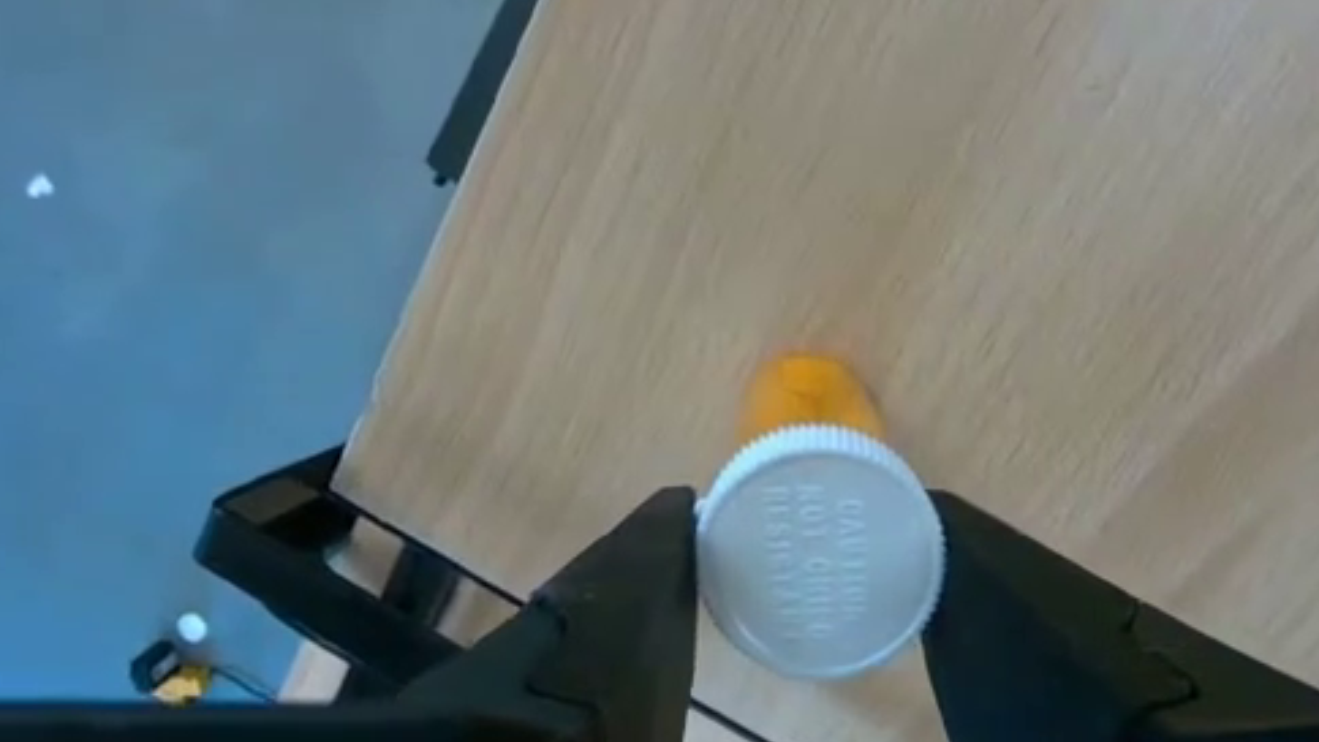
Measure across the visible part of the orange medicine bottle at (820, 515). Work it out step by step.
Actual size ≈ 2.4 cm
Edge pixels: (700, 586), (907, 465)
Apparent size = √((907 − 700)² + (586 − 465)²) = 240 px
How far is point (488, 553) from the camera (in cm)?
16.0
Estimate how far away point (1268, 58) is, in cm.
12.6
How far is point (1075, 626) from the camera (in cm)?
7.1
